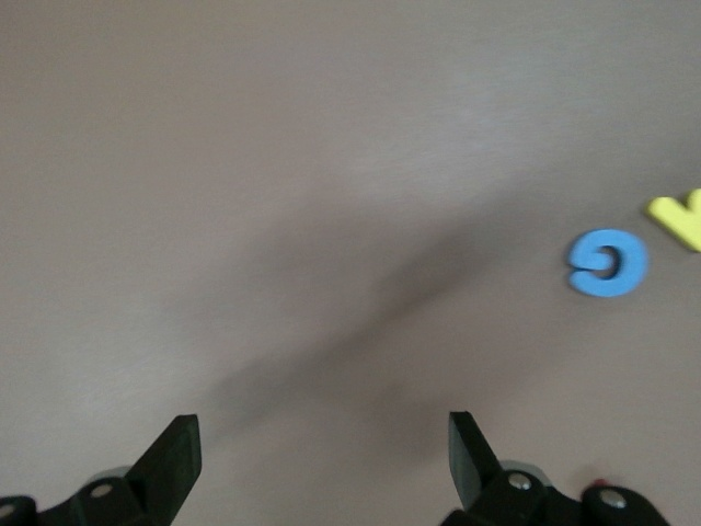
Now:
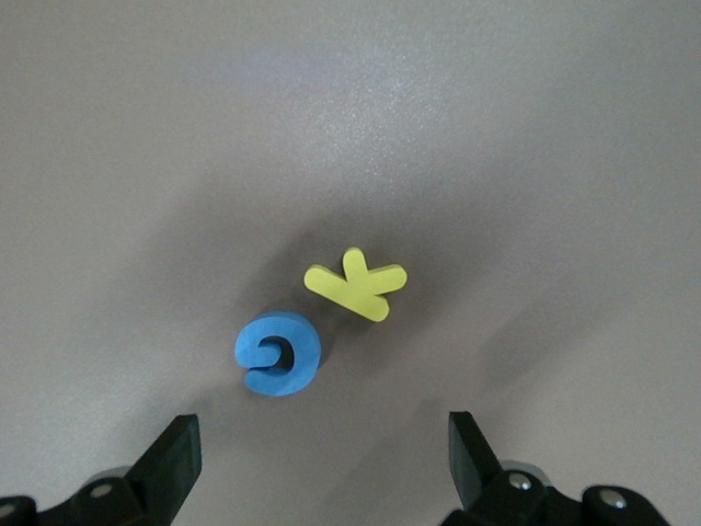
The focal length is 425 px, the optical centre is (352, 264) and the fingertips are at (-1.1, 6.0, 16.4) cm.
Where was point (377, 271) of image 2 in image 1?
out of view
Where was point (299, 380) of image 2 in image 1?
[620, 287]
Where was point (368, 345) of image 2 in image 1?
[684, 272]
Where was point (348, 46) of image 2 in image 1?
out of view
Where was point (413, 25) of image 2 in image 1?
out of view
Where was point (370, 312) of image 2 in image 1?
out of view
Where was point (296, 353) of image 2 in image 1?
[625, 264]
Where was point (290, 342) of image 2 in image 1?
[623, 254]
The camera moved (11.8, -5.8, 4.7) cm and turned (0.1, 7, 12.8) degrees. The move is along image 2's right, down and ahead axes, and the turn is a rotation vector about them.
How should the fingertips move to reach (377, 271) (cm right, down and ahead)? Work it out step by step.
Same point in image 1: out of view, so can't triangulate
Depth by eye ≈ 15.4 cm
Right of the camera = (x - centre x) × depth / focal length = (377 - 352) × 15.4 / 425 = 0.9 cm
Down from the camera = (y - centre y) × depth / focal length = (271 - 264) × 15.4 / 425 = 0.3 cm
Offset = (right, down, depth) - fingertips = (0.9, 0.3, 15.4) - (-1.1, 6.0, 16.4) = (2.0, -5.7, -1.0) cm
Between the fingers? no
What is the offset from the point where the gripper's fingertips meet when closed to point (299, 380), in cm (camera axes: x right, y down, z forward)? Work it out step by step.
Same point in image 1: (620, 287)
Lens distortion: small
Corrected for the turn = (620, 287) rotated by (-0.1, -7, -12.8) degrees = (551, 236)
Disparity in x = 551 - 299 = 252 px
Pixels from centre = 551 - 352 = 199 px
Depth = (focal length × move right - pixels from centre × move ahead) / disparity = (425 × 11.8 - 199 × 4.7) / 252 = (5015 - 935.3) / 252 = 4079.7 / 252 = 16.2 cm
Right of the camera = (x - centre x) × depth / focal length = (299 - 352) × 16.2 / 425 = -2.0 cm
Down from the camera = (y - centre y) × depth / focal length = (380 - 264) × 16.2 / 425 = 4.4 cm
Offset = (right, down, depth) - fingertips = (-2.0, 4.4, 16.2) - (-1.1, 6.0, 16.4) = (-0.9, -1.6, -0.2) cm
Between the fingers? maybe
